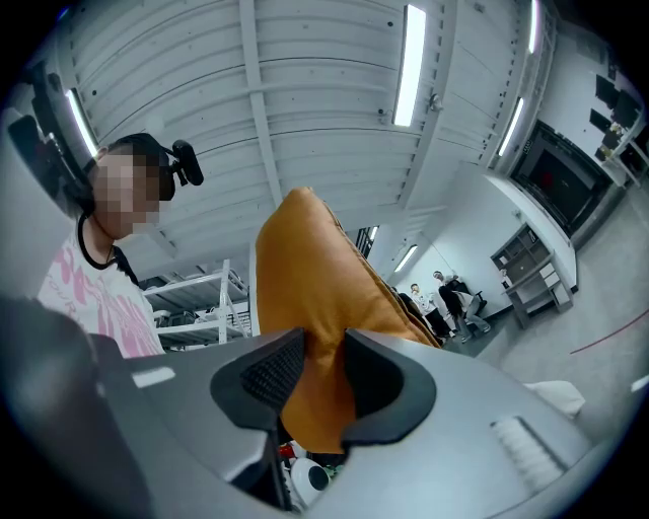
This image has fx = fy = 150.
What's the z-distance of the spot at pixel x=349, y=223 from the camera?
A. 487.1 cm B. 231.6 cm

B

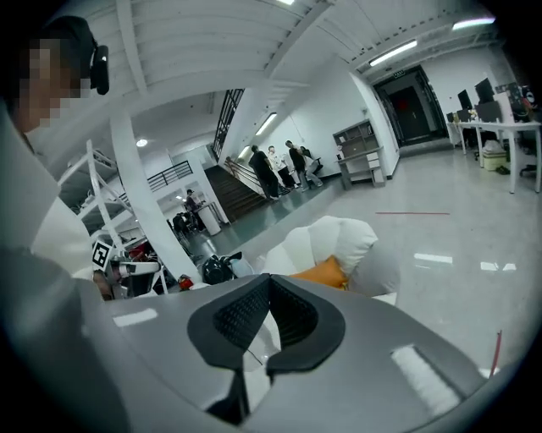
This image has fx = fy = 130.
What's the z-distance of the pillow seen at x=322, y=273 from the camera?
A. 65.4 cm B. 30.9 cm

A

